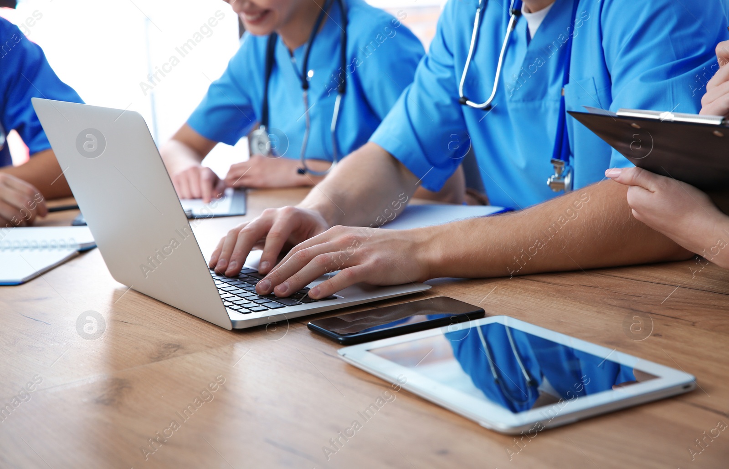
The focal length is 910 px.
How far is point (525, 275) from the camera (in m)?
0.942
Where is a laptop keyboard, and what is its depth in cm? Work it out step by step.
Position in the image: (251, 299)
Endpoints: (216, 285), (335, 298)
Size in pixels = √((335 − 216)² + (298 − 285)²) = 120 px
Actual size ≈ 11.4 cm
Distance from the camera = focal length × actual size ÷ size in pixels = 910 × 11.4 ÷ 120 = 86.5 cm
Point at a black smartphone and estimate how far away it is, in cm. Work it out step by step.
Position in the image: (396, 319)
Endpoints: (310, 328), (482, 308)
Size in pixels = √((482 − 310)² + (328 − 308)²) = 173 px
Actual size ≈ 14.8 cm
Distance from the camera = focal length × actual size ÷ size in pixels = 910 × 14.8 ÷ 173 = 77.8 cm
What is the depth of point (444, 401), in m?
0.628
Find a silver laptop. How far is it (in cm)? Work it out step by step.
Position in the image: (160, 223)
Endpoints: (32, 100), (297, 316)
Size in pixels = √((297 − 32)² + (316 − 100)²) = 342 px
Actual size ≈ 31.1 cm
Distance from the camera = focal length × actual size ÷ size in pixels = 910 × 31.1 ÷ 342 = 82.8 cm
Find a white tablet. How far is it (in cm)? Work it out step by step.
Position in the image: (517, 374)
Endpoints: (342, 357), (692, 389)
Size in pixels = √((692 − 342)² + (389 − 357)²) = 351 px
Actual size ≈ 25.5 cm
Distance from the camera = focal length × actual size ÷ size in pixels = 910 × 25.5 ÷ 351 = 66.1 cm
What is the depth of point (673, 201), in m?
0.831
